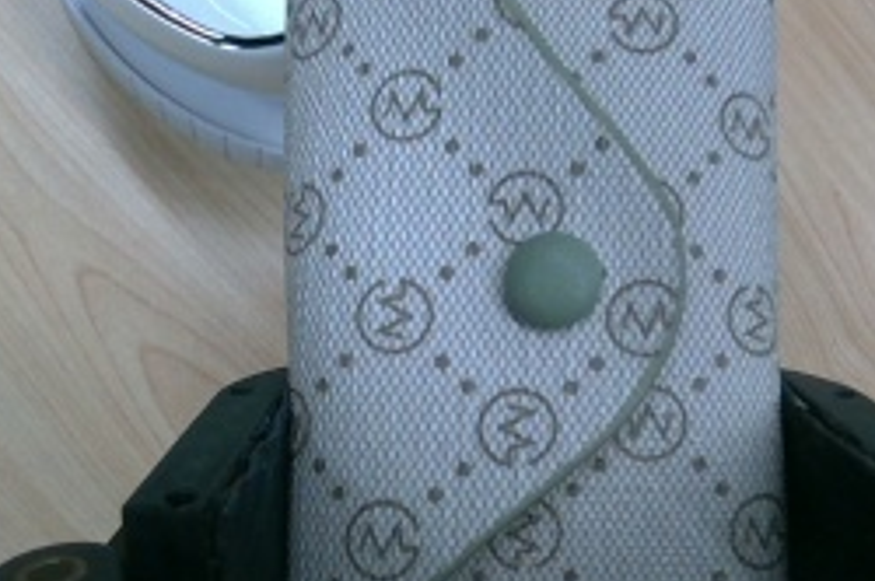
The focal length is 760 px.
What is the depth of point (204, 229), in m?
0.228
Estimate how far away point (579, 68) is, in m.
0.081
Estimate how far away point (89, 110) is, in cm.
22.3
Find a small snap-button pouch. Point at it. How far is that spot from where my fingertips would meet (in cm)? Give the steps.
Where the fingertips would meet: at (524, 414), depth ≈ 11.2 cm
Small snap-button pouch: at (530, 302), depth ≈ 7.8 cm
Ahead = object depth - fingertip depth = 7.8 - 11.2 = -3.4 cm
Right of the fingertips ≈ -0.2 cm
Down from the fingertips ≈ -1.3 cm
Total distance = √(ahead² + right² + down²) = √((-3.4)² + (-0.2)² + (-1.3)²) = 3.6 cm
